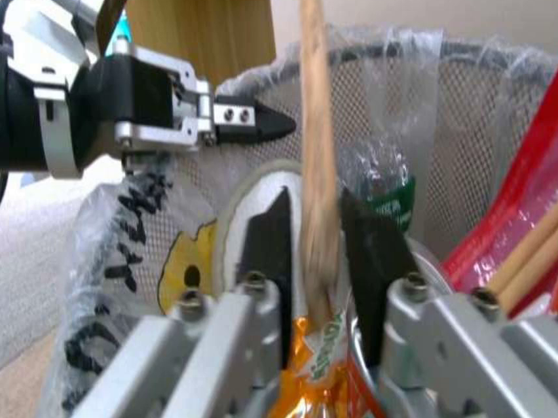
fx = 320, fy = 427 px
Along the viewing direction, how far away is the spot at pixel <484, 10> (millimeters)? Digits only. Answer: 767
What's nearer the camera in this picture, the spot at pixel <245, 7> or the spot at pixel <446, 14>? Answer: spot at pixel <245, 7>
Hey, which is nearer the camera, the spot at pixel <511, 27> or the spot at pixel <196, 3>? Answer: spot at pixel <196, 3>
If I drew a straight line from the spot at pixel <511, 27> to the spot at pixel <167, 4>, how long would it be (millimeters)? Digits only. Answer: 795
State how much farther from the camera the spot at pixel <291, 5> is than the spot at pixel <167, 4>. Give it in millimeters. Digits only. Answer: 505
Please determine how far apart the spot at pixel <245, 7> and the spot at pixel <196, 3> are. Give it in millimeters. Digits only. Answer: 138
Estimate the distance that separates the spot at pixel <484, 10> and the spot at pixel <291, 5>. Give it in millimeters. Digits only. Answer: 528
